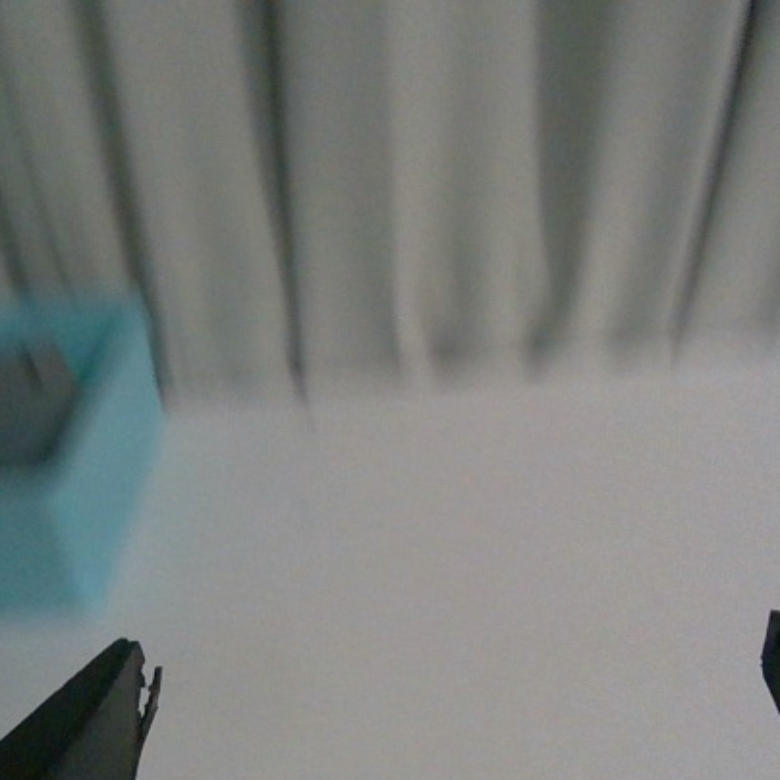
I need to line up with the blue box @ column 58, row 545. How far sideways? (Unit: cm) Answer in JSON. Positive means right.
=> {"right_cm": -17.3}
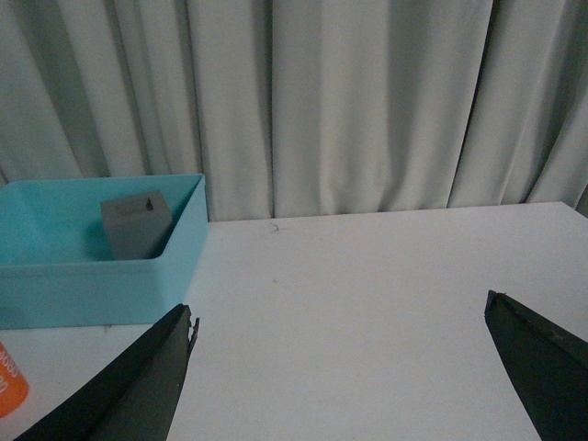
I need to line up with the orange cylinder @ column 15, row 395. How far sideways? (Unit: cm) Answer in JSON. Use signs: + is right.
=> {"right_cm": -28.2}
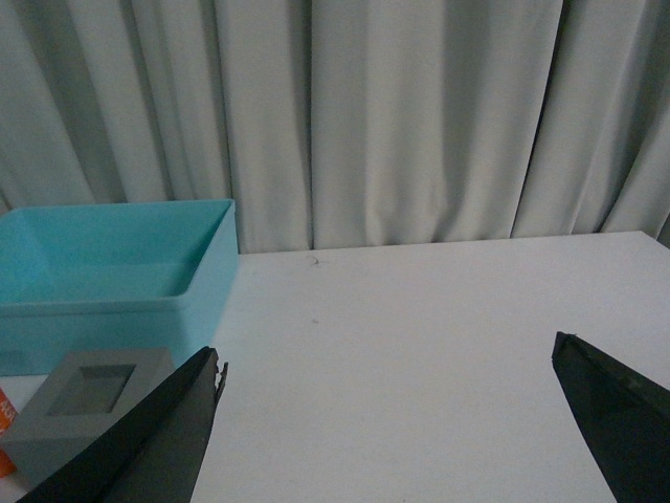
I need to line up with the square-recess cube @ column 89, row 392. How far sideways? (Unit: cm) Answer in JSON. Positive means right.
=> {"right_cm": -21.5}
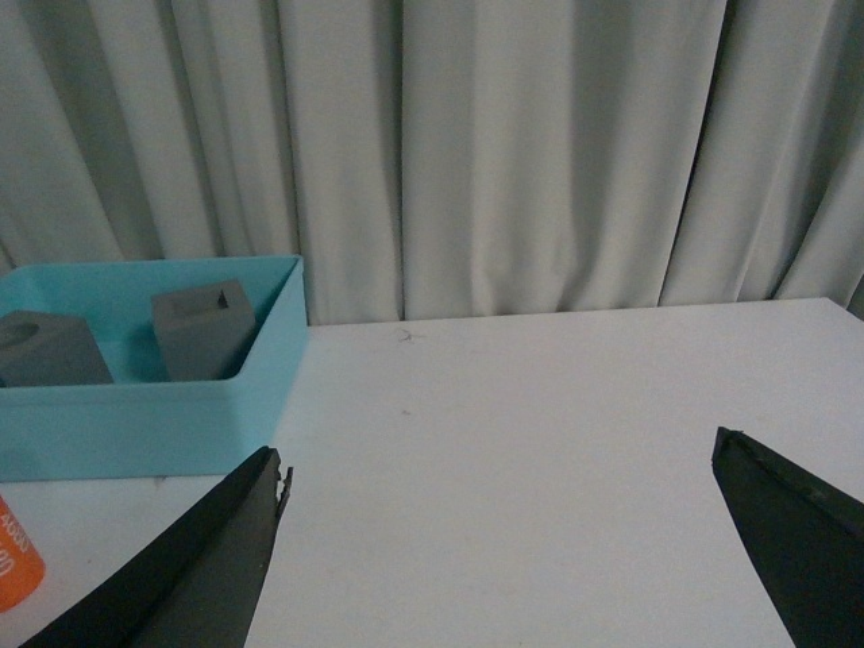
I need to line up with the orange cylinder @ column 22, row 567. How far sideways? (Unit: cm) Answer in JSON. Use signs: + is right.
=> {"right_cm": -28.2}
